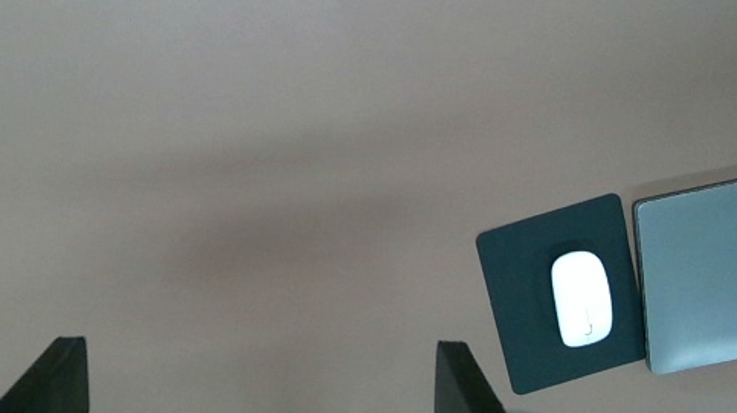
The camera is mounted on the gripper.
Check whether the width of the mouse is under 8 centimetres. (Y/N)
Y.
